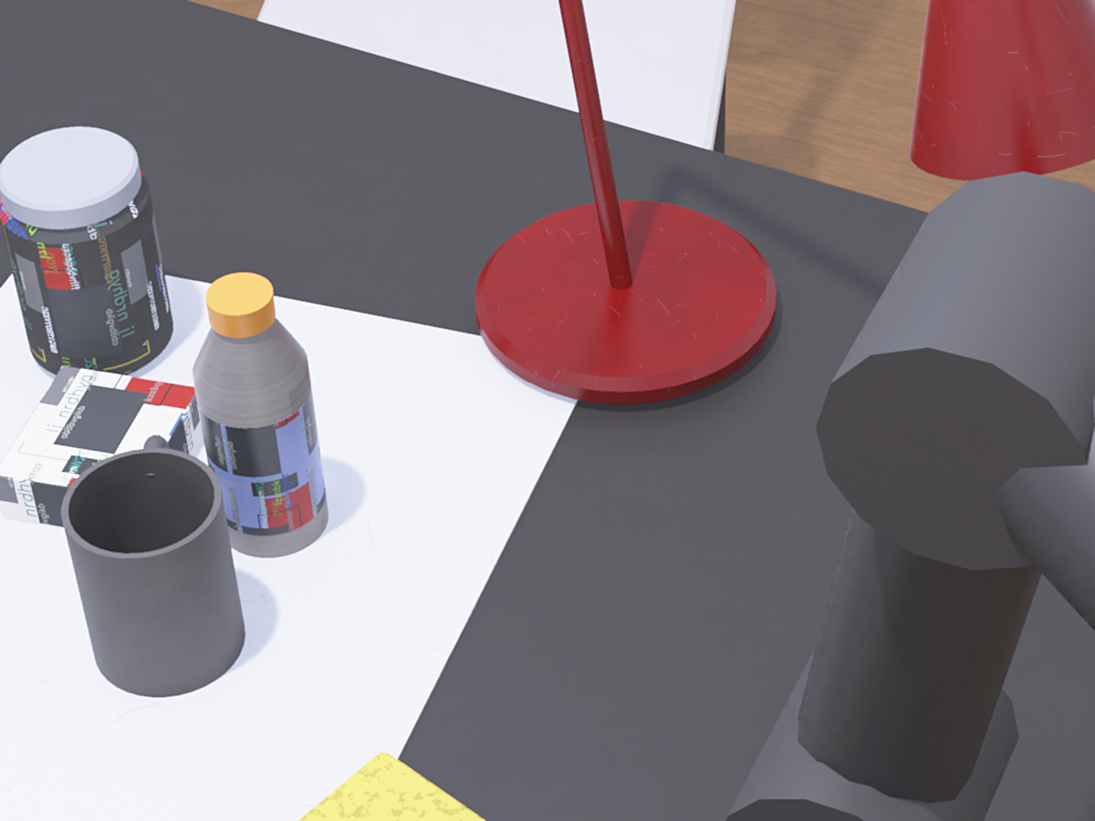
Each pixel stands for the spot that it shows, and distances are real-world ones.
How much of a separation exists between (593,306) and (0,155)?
38.4cm

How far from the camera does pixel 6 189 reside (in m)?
1.213

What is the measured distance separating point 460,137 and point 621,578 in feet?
1.208

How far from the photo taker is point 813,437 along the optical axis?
1.229 meters

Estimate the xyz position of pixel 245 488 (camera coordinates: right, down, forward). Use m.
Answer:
(-0.139, 0.036, 1.148)

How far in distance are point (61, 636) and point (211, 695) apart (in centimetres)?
8.3

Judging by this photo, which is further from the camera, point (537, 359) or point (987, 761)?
point (537, 359)

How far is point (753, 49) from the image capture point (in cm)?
307.4

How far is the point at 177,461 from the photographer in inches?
43.50

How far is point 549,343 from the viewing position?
125.9cm

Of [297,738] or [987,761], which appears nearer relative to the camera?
[987,761]

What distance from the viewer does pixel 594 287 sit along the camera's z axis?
50.85 inches

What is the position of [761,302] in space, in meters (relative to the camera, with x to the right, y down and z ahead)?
(0.110, -0.055, 1.277)

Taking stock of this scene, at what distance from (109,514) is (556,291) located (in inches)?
11.27

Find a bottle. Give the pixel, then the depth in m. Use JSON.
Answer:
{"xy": [259, 421], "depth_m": 1.120}

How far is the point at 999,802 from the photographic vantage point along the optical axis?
1.053 metres

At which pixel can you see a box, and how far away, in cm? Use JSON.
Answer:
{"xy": [89, 434], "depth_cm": 120.5}

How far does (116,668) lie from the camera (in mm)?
1108

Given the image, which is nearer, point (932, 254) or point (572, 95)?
point (932, 254)
